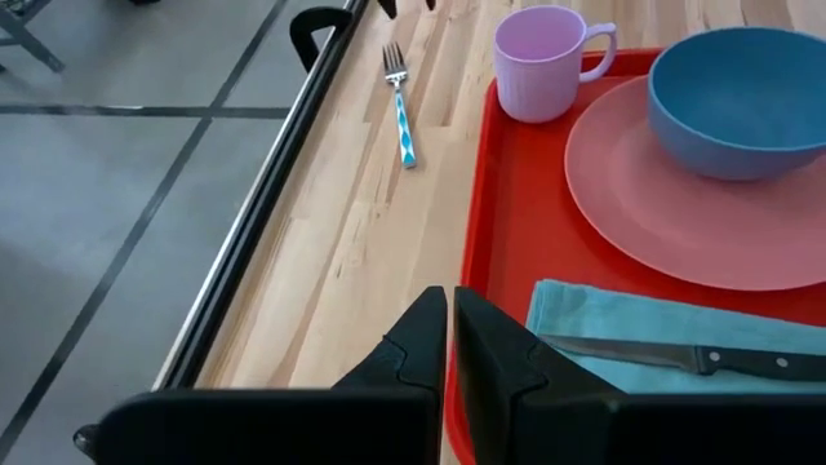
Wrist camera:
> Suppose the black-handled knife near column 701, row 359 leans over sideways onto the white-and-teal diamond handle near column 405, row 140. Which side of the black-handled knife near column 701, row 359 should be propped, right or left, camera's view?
left
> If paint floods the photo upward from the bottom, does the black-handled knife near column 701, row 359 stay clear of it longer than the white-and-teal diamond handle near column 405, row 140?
no
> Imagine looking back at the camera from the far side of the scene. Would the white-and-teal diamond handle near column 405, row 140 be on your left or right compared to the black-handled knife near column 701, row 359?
right
